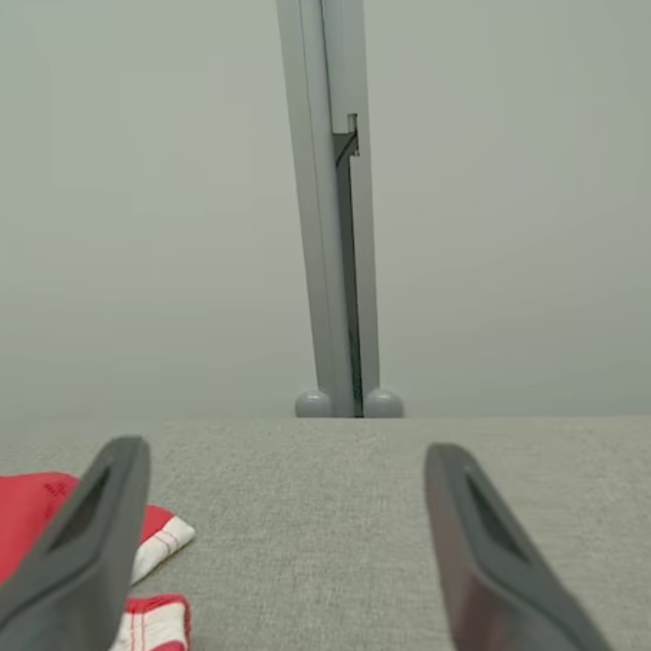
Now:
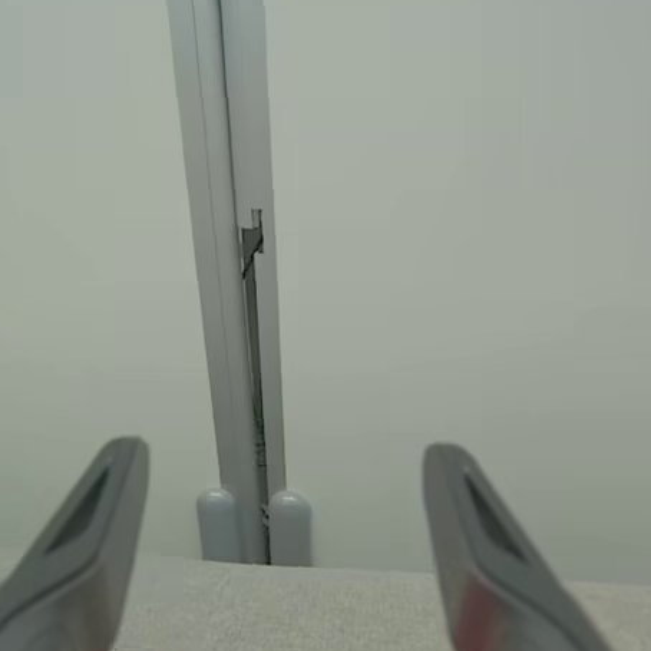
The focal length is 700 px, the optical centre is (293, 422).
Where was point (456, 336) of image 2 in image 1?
[542, 226]
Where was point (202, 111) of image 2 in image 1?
[302, 22]
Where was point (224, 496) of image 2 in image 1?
[320, 398]
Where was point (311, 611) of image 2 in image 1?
[445, 433]
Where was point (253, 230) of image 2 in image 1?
[348, 134]
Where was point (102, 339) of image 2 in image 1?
[206, 250]
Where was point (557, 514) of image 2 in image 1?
[639, 399]
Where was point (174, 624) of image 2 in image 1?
[327, 444]
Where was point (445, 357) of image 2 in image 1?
[531, 248]
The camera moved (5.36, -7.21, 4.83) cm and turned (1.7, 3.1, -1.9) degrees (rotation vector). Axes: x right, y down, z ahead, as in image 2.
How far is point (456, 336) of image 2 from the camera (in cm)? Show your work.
Match in image 1: (542, 226)
Lens distortion: small
Without the rotation = (542, 226) rotated by (-1.7, -3.1, 1.9) degrees = (504, 259)
Disparity in y = 259 - 336 = -77 px
Pixels from centre = 259 - 422 = -163 px
Depth = (focal length * move down - pixels from centre * move ahead) / disparity = (700 * (-7.21) - (-163) * 4.83) / (-77) = (-5047 - (-787.29)) / (-77) = -4259.71 / (-77) = 55.3 cm
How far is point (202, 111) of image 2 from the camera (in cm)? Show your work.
Match in image 1: (302, 22)
Lens distortion: small
Without the rotation = (302, 22) rotated by (-1.7, -3.1, 1.9) degrees = (277, 49)
Disparity in x = 277 - 202 = 75 px
Pixels from centre = 277 - 293 = -16 px
Depth = (focal length * move right - pixels from centre * move ahead) / disparity = (700 * 5.36 - (-16) * 4.83) / 75 = (3752 - (-77.28)) / 75 = 3829.28 / 75 = 51.1 cm
